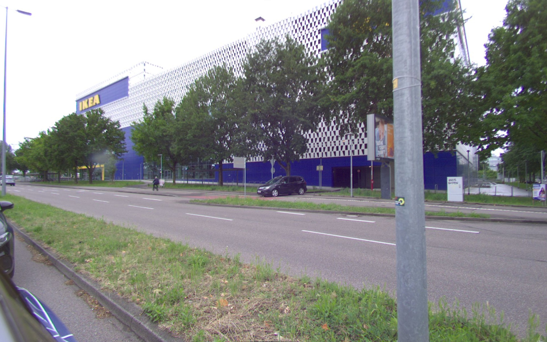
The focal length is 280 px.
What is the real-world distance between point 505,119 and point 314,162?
28152 millimetres

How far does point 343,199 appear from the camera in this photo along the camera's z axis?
19.9 metres

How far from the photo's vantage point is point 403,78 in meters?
1.94

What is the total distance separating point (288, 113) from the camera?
2828 cm

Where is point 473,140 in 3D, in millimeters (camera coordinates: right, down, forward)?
(15040, -2096, 20969)

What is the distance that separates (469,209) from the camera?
45.0 feet

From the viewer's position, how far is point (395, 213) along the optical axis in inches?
483

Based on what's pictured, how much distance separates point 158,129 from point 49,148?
3368cm

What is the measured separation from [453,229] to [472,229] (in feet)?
1.71

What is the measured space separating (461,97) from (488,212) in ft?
33.1

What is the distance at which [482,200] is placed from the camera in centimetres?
1770

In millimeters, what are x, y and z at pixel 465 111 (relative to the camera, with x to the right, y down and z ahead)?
(15356, -4413, 22198)

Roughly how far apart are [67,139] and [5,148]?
155ft

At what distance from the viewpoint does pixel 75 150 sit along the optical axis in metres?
55.3

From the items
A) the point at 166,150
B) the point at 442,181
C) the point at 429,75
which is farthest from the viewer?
the point at 166,150

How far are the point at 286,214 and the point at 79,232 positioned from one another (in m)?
7.70

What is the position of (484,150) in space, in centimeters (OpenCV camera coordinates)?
(1583, -140, 2090)

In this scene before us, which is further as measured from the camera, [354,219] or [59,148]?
[59,148]

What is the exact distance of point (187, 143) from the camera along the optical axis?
3599 cm

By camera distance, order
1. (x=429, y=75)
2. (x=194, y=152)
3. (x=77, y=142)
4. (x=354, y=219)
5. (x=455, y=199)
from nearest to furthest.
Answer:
(x=429, y=75) → (x=354, y=219) → (x=455, y=199) → (x=194, y=152) → (x=77, y=142)

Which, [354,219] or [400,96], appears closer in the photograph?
[400,96]

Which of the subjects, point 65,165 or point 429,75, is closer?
point 429,75

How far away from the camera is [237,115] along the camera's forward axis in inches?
1269
